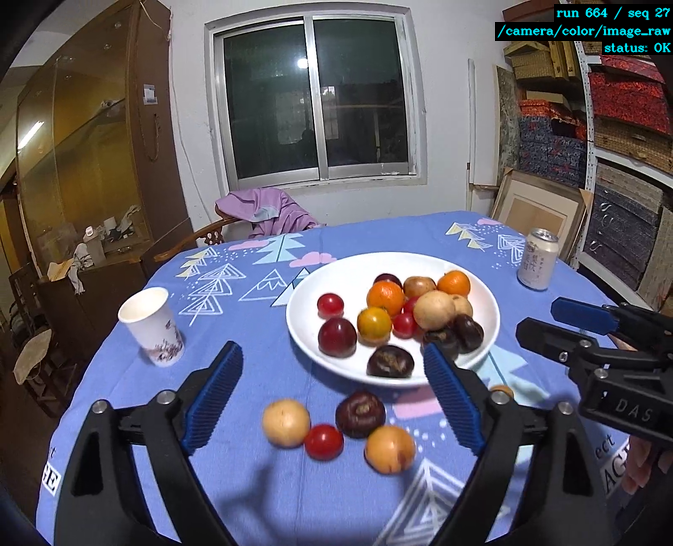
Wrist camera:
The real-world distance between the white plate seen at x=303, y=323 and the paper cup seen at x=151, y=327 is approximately 17.9 centimeters.
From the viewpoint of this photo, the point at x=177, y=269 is 50.6 centimeters away.
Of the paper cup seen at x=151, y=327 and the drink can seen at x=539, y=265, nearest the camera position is the paper cup.
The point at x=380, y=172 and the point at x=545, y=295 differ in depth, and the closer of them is the point at x=545, y=295.
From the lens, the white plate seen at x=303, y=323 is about 29.6 centimeters away.
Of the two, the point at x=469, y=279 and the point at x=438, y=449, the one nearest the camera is the point at x=438, y=449.
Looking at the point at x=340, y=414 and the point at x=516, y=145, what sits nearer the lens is the point at x=340, y=414.
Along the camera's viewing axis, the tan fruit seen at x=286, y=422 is 17.9 centimeters out.
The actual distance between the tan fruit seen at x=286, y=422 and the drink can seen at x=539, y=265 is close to 40.3 centimeters.
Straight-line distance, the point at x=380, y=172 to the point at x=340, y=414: 145.3 centimeters.
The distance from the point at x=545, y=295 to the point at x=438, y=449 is 32.1 centimeters.
